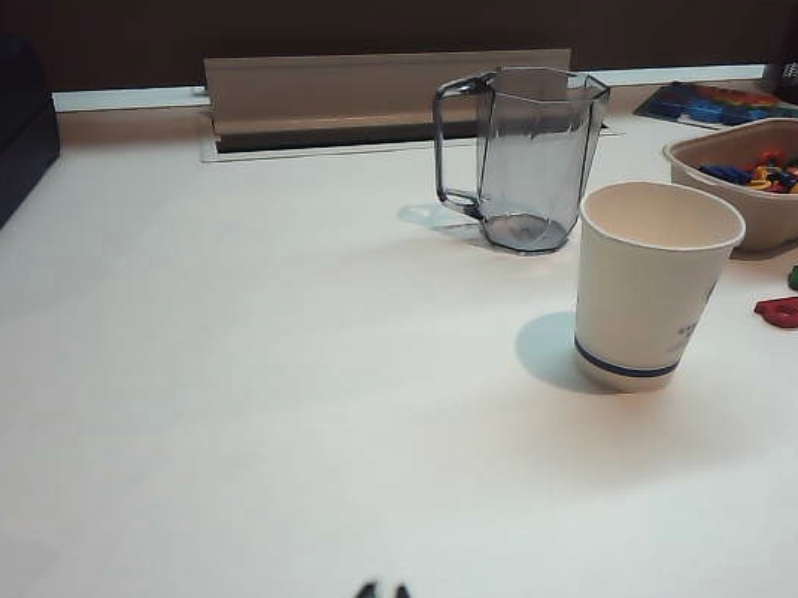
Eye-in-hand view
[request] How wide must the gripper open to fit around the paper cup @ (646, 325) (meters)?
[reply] 0.058 meters
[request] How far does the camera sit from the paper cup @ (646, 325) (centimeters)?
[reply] 30.9 centimeters
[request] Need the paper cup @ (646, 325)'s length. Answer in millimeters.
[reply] 101 millimeters
